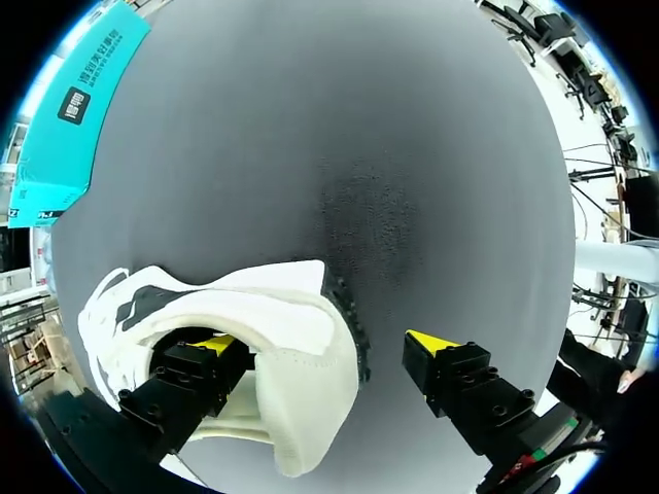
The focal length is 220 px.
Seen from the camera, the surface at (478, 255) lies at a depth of 6.2in.
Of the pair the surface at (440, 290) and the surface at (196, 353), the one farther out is the surface at (440, 290).
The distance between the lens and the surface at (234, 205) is 6.2in.
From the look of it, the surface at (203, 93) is 5.8in from the camera.
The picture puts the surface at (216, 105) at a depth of 5.9in.
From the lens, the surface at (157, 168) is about 6.1in away.
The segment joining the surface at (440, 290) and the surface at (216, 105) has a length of 10.2in.
